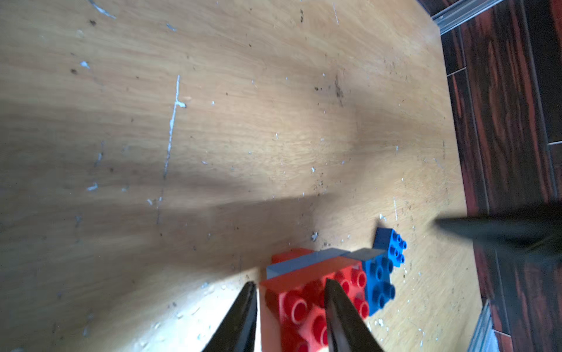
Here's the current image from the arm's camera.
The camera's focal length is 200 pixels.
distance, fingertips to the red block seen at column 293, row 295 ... 0.3 inches
